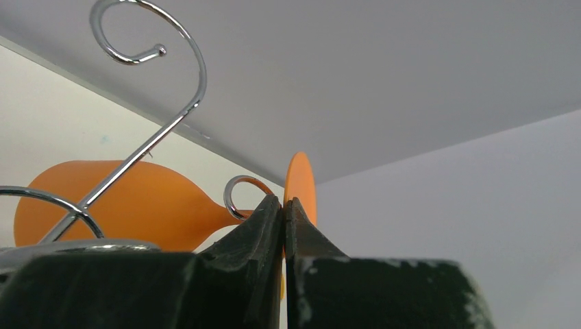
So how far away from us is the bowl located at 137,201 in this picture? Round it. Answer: Around 7 inches.
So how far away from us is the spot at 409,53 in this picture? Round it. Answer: Around 21 inches.
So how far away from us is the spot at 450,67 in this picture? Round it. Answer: Around 22 inches.
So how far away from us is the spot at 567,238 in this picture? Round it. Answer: Around 28 inches.
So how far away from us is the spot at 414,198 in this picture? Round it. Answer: Around 35 inches.
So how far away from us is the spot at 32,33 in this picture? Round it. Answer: Around 16 inches.
